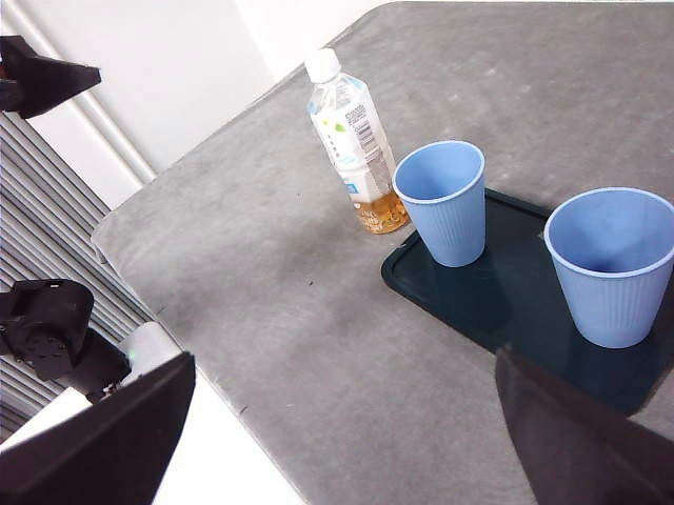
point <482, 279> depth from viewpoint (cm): 46.0
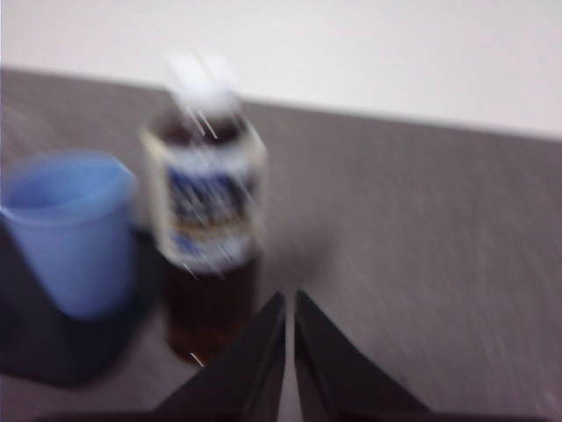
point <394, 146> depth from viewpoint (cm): 60.1
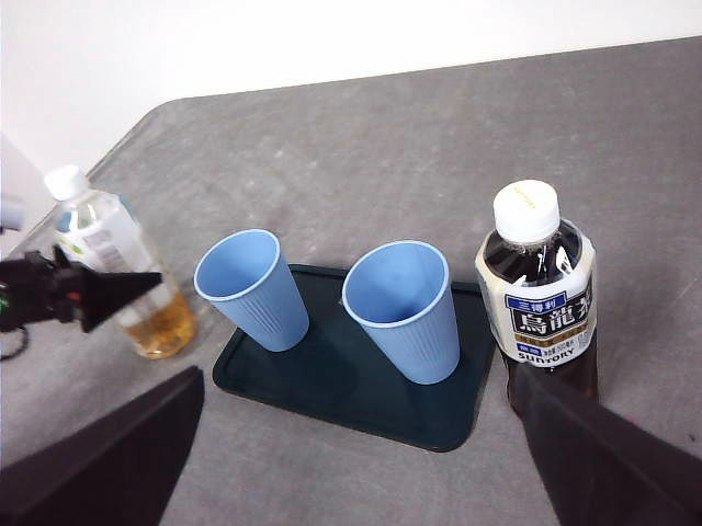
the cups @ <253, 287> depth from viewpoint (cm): 41.4
